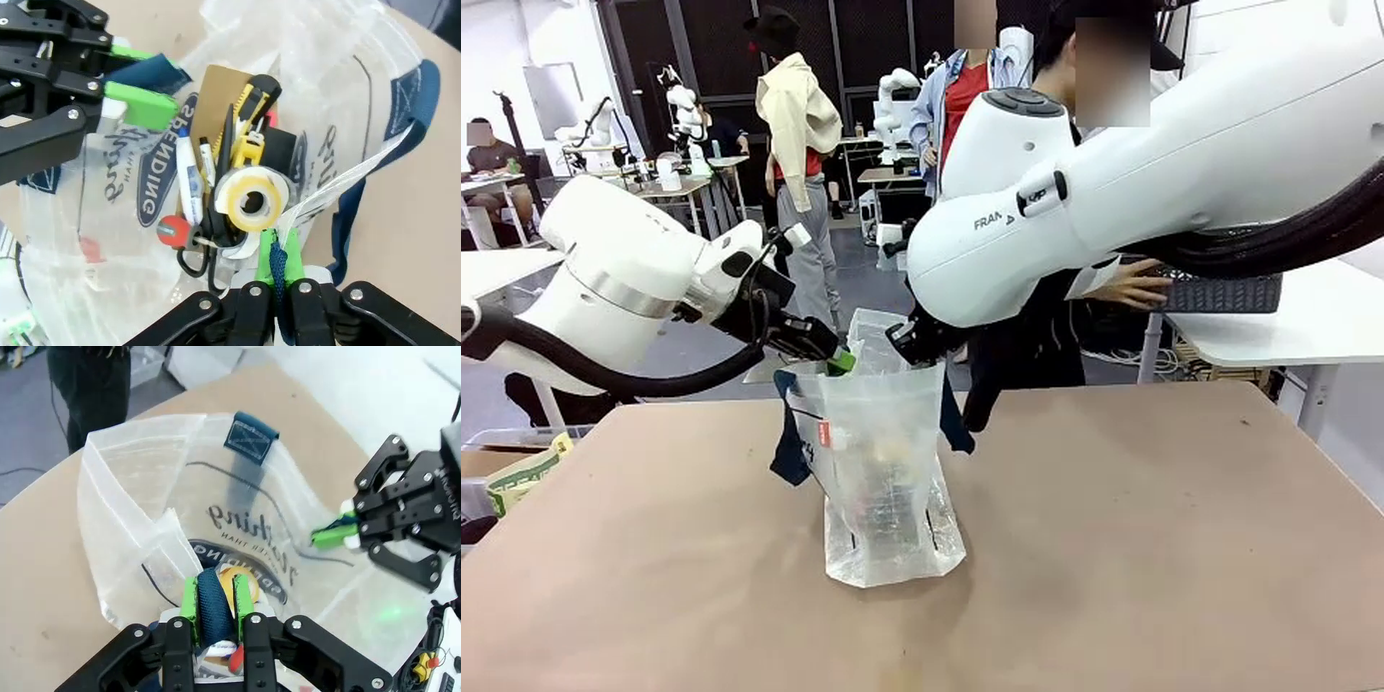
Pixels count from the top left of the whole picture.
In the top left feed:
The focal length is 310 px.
Along the viewing direction, how far away is the spot at <365, 226>?
A) 120 millimeters B) 201 millimeters C) 336 millimeters
C
Between the spot at <168, 333> and the spot at <455, 307>, how far is it?
A) 389 millimeters B) 1614 millimeters C) 792 millimeters D) 3288 millimeters
A
What is the direct line distance between the spot at <205, 307> and the spot at <148, 38>?
A) 101 millimeters B) 210 millimeters C) 439 millimeters
C
Let me know the depth of the spot at <378, 318>.
A) 82 millimeters B) 54 millimeters
A
What depth does the camera see the spot at <148, 38> at?
A) 435 millimeters B) 274 millimeters
A
